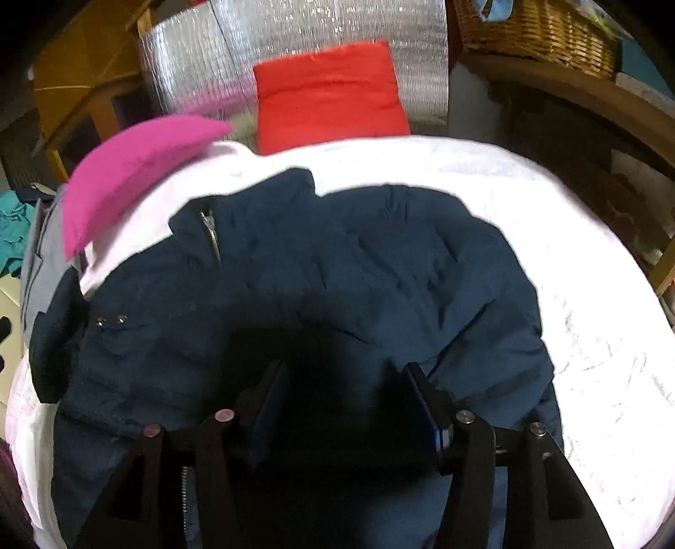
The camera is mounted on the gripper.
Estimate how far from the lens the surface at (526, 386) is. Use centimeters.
Its depth is about 10.9 cm.
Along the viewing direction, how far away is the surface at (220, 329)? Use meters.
Estimated at 0.173 m.
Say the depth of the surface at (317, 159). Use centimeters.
Roughly 42.7 cm.
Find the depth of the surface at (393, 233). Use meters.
It's roughly 0.200 m from the lens.
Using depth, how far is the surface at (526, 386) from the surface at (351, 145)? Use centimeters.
Around 50.5 cm.
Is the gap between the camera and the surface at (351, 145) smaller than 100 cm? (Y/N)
Y
